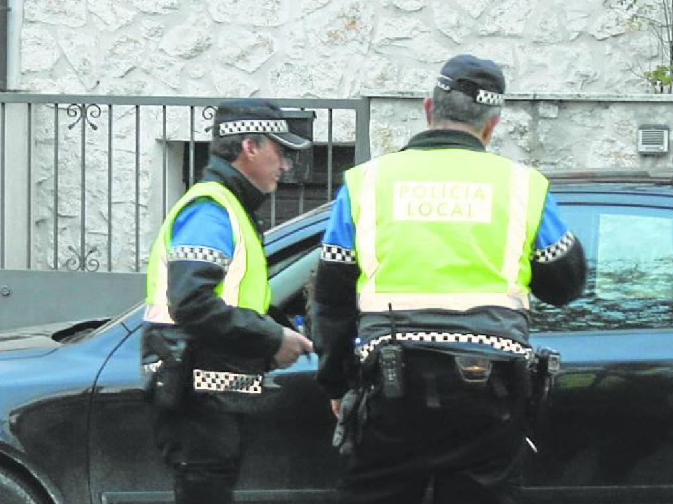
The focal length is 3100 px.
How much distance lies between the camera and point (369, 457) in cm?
773

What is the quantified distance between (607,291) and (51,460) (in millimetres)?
1861

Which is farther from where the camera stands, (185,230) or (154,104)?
(154,104)

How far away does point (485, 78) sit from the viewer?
26.0ft

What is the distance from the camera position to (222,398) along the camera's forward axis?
8375 millimetres

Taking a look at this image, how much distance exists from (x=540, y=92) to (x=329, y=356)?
10.2 meters

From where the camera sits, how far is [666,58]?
61.4 feet

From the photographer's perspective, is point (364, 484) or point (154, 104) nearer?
point (364, 484)

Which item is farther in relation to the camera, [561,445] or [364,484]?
[561,445]

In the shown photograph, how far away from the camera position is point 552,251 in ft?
25.8

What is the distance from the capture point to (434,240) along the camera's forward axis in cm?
757

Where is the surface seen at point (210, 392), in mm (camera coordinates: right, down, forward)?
(-339, 378, 8360)

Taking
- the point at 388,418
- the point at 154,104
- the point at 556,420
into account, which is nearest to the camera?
the point at 388,418

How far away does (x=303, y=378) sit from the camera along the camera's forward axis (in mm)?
9635

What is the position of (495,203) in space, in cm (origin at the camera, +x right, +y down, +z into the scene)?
(39, -12, 764)

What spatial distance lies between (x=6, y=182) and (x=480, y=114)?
11.2m

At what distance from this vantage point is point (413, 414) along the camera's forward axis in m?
7.54

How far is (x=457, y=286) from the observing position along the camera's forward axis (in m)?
7.56

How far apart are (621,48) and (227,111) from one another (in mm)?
10246

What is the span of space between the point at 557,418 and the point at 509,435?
5.58 feet

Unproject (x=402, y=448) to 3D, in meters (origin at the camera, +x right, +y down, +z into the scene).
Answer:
(0.16, 0.48, 7.62)

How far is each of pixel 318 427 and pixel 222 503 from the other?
130 cm

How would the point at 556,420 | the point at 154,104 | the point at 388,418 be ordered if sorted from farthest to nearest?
the point at 154,104 → the point at 556,420 → the point at 388,418
